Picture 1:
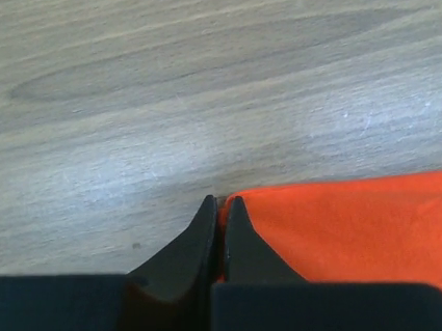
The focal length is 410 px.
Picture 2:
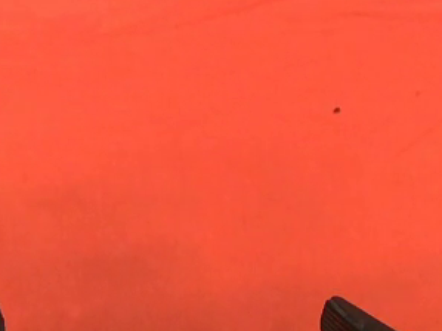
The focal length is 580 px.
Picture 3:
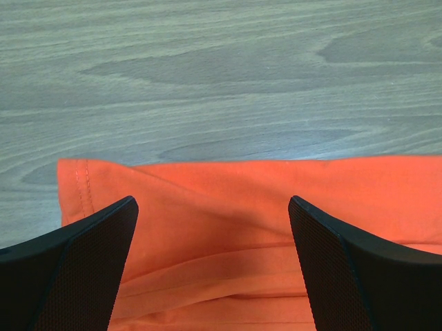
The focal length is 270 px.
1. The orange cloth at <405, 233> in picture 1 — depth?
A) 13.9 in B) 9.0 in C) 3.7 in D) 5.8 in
D)
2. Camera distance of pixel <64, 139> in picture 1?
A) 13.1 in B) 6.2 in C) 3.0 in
B)
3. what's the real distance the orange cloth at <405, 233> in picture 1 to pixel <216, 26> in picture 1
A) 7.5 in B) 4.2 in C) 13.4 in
B)
